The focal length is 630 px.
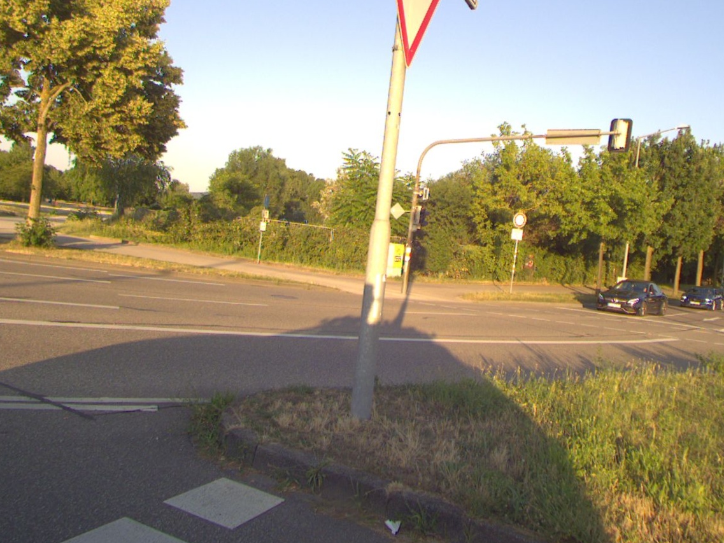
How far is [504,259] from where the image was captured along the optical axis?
34.4 meters

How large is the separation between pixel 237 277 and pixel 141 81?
21.6 feet

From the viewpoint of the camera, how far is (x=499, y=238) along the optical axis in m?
33.9

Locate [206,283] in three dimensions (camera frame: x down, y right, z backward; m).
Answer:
(0.32, -4.37, -18.10)

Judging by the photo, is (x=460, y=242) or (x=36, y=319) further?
(x=460, y=242)

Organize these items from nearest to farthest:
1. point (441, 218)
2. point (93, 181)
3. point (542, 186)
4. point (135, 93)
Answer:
point (135, 93)
point (441, 218)
point (542, 186)
point (93, 181)

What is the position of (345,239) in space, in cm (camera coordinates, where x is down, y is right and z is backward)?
(-152, -76, -3079)

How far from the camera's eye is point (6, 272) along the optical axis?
573 inches

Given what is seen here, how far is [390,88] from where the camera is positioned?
4704 millimetres

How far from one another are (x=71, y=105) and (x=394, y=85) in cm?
1893

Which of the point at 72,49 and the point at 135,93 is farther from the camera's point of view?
the point at 135,93

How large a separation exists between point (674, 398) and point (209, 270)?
16.9 metres

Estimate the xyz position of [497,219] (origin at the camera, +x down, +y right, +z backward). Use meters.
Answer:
(-2.73, 7.45, -34.00)

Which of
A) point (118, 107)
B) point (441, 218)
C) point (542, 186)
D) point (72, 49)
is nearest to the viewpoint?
point (72, 49)

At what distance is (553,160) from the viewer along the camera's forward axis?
35579 millimetres

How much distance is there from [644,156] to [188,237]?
90.0 ft

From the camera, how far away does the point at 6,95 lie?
21.7m

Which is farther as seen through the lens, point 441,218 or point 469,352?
point 441,218

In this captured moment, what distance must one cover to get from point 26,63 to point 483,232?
22462 millimetres

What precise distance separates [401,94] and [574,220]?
29733mm

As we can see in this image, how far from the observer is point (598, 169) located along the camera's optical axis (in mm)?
33451

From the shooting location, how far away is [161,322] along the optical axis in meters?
9.75

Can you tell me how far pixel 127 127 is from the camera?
23.2m
